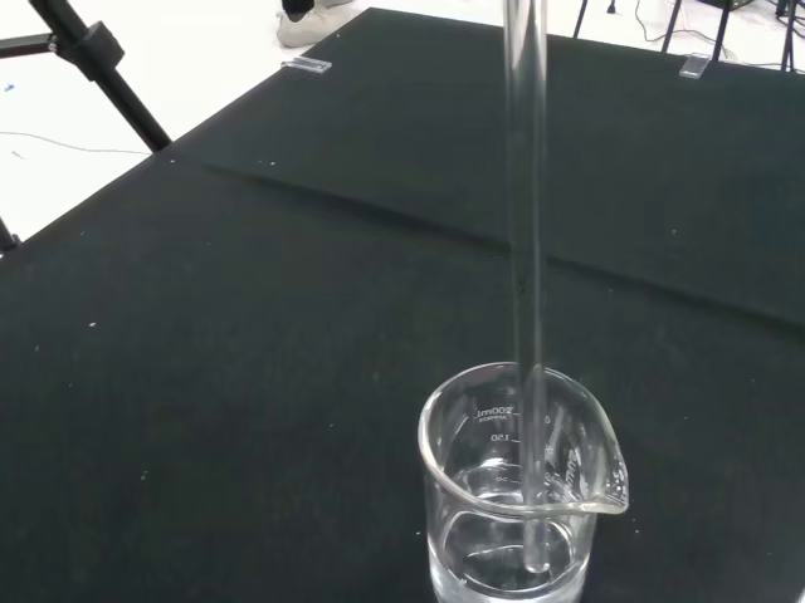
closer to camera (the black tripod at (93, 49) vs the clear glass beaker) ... clear glass beaker
